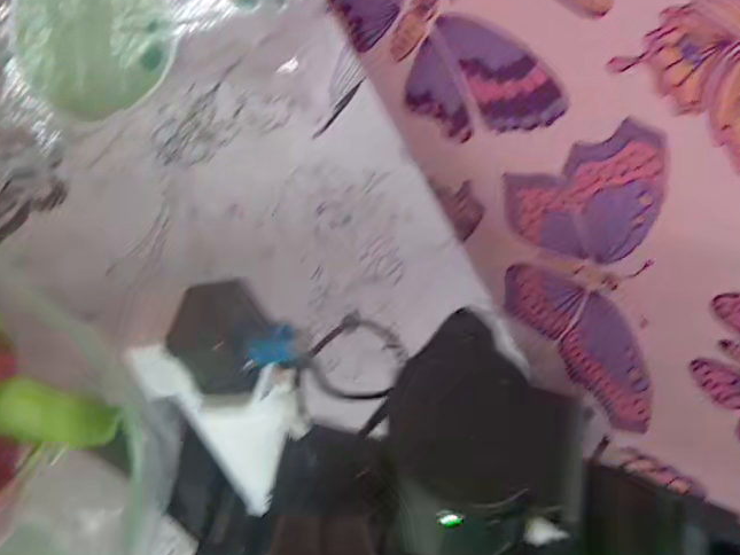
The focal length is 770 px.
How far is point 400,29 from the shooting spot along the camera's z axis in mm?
759

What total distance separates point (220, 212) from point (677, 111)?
37.8cm

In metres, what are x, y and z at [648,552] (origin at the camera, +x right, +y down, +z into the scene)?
(0.109, 0.098, 0.340)

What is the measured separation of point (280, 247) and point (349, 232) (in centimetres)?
7.7

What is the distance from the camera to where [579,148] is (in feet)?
2.296

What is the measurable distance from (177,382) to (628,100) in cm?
49.2

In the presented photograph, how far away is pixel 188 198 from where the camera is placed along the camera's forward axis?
1.939 ft

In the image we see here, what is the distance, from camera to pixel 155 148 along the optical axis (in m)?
0.584

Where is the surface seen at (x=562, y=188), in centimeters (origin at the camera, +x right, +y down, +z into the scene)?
(17.7, -8.3, 72.9)

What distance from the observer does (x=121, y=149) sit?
22.22 inches

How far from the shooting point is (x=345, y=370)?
645 millimetres

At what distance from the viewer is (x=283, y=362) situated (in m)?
0.311

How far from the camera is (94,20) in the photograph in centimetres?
46.7

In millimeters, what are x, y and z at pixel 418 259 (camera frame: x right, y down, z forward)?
(41, -21, 730)

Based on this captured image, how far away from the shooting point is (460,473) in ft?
0.924
